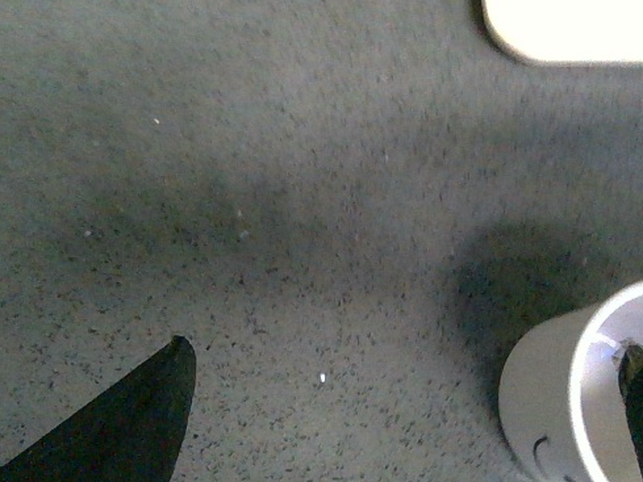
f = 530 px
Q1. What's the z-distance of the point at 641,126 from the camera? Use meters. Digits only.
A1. 0.300

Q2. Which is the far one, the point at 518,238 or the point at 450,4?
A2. point at 450,4

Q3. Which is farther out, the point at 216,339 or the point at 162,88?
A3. point at 162,88

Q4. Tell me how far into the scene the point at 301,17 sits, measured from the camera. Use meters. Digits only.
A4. 0.313

